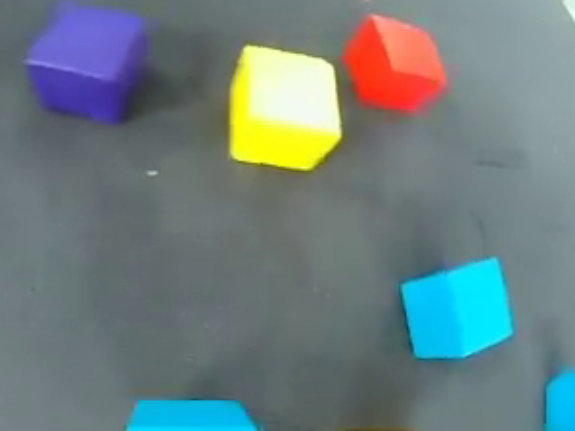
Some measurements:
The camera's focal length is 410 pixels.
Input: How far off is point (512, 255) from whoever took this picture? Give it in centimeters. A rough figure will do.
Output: Estimated at 18 cm.
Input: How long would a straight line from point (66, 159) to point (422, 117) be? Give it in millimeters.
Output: Roughly 155 mm in a straight line.
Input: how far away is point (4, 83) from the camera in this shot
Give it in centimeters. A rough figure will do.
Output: Looks like 12 cm.
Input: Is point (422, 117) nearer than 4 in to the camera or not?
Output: No
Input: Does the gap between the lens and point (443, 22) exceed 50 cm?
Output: No
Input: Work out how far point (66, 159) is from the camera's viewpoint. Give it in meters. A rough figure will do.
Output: Close to 0.12 m.
